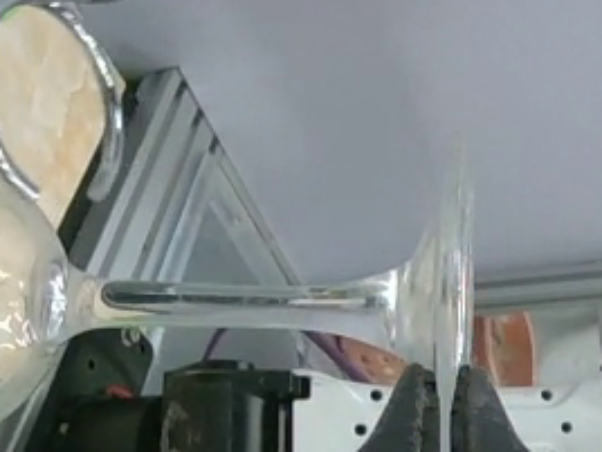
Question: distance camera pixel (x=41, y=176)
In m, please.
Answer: Maybe 0.568 m.

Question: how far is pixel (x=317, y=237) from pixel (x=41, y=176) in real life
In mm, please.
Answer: 333 mm or so.

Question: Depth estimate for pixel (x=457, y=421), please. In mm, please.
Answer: 113 mm from the camera.

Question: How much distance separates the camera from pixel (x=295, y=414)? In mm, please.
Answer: Pixel (x=295, y=414) sits about 477 mm away.

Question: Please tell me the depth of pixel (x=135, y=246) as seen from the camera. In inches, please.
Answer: Estimated at 25.4 in.

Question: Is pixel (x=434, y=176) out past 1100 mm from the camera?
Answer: No

